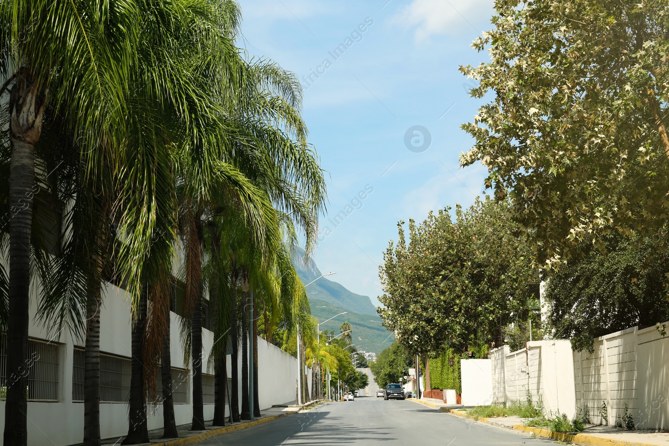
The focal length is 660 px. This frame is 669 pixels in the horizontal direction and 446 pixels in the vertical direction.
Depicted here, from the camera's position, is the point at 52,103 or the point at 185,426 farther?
the point at 185,426

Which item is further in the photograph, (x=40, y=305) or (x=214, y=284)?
(x=214, y=284)

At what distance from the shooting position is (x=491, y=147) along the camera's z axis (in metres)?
12.6

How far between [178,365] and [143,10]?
58.7 feet

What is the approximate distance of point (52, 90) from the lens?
977 cm

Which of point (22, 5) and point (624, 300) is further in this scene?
point (624, 300)

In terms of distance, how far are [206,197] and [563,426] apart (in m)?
9.97

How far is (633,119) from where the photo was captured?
466 inches

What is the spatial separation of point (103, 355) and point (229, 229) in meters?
5.06

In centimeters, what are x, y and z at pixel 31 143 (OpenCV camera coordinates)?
(-451, -119, 984)

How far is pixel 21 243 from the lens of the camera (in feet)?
31.7

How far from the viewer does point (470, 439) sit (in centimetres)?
1573

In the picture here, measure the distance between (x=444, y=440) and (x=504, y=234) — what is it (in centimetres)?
1717

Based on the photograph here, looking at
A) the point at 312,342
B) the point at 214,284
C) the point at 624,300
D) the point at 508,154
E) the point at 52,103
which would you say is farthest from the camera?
the point at 312,342

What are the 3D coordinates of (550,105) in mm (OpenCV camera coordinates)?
(3893, -2121, 11883)

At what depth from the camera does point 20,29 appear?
8.81m

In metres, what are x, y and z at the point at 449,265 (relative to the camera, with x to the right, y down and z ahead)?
(5.56, 2.07, 32.00)

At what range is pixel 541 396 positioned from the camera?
69.3ft

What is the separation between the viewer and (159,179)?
32.3 feet

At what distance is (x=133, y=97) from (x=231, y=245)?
11951 millimetres

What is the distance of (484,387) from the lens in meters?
35.1

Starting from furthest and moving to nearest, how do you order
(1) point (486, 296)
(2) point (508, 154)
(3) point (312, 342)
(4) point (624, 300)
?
(3) point (312, 342) > (1) point (486, 296) > (4) point (624, 300) > (2) point (508, 154)

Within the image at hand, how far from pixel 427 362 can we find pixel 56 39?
61762 mm
